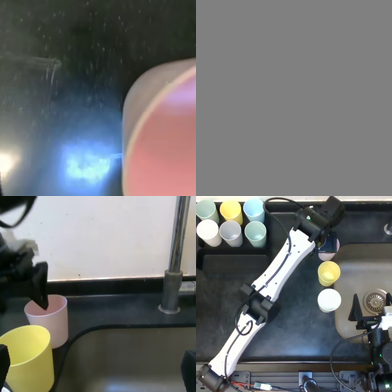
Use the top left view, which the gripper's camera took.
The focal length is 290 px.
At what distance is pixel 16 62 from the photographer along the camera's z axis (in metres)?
0.15

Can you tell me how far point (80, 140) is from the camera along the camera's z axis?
163mm

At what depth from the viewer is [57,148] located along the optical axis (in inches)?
6.39

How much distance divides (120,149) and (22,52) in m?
0.08

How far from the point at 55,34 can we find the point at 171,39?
62mm

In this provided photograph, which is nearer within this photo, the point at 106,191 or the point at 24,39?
the point at 24,39

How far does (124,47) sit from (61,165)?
7.4 centimetres

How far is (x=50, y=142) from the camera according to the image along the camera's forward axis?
161 millimetres

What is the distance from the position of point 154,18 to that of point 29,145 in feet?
0.32

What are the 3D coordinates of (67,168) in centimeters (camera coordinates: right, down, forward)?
(-1.7, 4.0, 16.6)

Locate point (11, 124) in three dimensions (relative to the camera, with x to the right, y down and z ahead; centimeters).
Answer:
(-4.7, 1.4, 15.6)

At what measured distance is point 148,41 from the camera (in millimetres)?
156

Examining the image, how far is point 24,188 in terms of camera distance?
0.17 metres

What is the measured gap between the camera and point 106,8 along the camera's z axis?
0.493 ft

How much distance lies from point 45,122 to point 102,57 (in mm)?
47

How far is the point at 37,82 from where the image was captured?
154mm

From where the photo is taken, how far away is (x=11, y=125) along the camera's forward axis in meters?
0.16

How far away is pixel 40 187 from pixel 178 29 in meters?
0.12

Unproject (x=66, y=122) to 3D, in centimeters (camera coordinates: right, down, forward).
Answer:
(-1.7, 1.3, 16.0)
